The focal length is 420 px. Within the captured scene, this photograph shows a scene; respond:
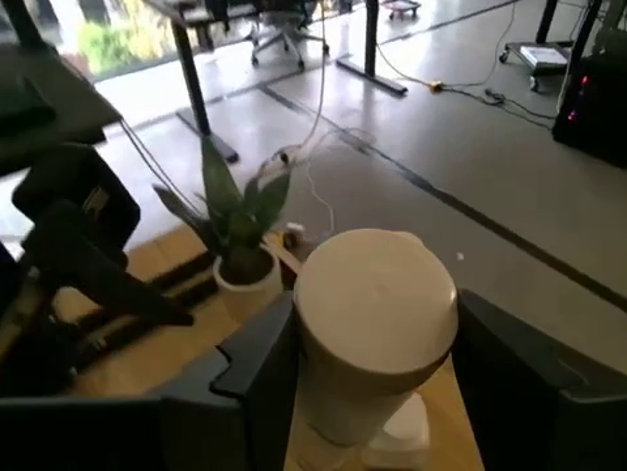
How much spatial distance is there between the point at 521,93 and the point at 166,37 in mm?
2802

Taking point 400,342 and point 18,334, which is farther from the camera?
point 18,334

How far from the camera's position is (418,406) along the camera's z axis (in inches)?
15.14

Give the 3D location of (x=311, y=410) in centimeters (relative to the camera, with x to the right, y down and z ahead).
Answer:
(0.0, 4.8, 11.6)

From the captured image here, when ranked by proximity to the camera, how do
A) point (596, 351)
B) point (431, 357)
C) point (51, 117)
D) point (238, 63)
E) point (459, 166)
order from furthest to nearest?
point (238, 63) > point (459, 166) > point (596, 351) > point (51, 117) > point (431, 357)

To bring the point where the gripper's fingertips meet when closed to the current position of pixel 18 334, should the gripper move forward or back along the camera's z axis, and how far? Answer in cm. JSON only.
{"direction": "forward", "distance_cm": 8.6}

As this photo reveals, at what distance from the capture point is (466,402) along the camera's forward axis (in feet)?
0.284

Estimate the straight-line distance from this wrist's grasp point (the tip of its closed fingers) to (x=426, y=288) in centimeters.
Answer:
1.7

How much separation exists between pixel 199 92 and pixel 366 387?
2707mm

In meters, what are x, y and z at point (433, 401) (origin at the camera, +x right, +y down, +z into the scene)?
(0.114, 0.157, 0.395)

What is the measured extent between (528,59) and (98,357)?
355.6 centimetres

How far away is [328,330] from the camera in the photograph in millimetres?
88

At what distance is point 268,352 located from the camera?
0.237 feet

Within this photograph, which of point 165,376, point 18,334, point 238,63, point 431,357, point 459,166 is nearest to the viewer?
point 431,357

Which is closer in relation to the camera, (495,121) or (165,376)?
(165,376)

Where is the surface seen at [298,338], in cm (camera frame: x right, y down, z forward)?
(-0.3, 2.3, 9.6)

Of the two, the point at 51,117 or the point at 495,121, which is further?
the point at 495,121

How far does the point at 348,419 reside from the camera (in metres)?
0.110

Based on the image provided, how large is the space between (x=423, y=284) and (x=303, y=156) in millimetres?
2538

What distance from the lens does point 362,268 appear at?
0.099 metres

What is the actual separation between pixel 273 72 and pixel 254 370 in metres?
3.699

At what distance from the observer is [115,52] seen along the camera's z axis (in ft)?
10.957

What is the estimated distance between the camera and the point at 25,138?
0.790 m

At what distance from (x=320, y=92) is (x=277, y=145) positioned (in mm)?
777

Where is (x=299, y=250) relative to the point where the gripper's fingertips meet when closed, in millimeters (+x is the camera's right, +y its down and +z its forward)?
(-76, 51, 1866)

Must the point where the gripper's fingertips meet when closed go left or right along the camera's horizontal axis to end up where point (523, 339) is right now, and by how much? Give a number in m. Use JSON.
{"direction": "right", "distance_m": 0.022}

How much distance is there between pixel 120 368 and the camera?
59.5cm
